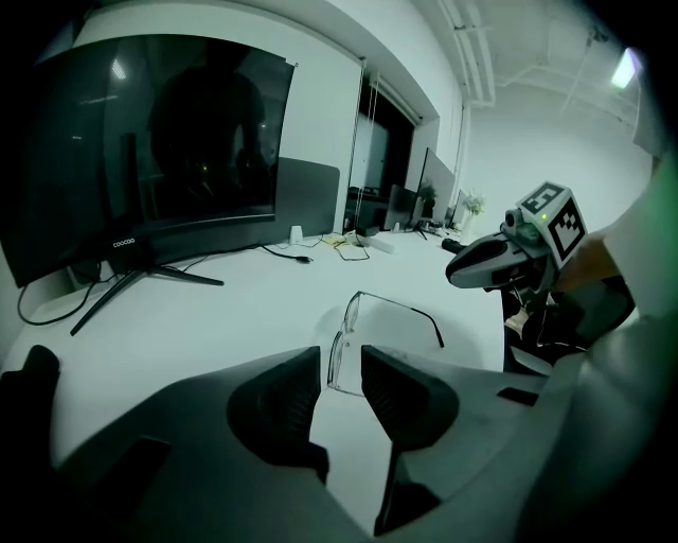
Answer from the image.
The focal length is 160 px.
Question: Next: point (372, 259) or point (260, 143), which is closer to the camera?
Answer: point (260, 143)

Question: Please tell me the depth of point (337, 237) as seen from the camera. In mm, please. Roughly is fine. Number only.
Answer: 629

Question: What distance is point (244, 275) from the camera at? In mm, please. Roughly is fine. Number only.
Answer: 316

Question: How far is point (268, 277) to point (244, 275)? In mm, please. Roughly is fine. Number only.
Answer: 56

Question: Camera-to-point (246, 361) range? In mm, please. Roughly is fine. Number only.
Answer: 161

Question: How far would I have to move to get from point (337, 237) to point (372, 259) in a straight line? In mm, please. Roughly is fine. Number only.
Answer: 206

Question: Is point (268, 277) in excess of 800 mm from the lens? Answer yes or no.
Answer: no

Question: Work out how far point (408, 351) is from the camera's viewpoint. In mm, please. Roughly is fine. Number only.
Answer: 204

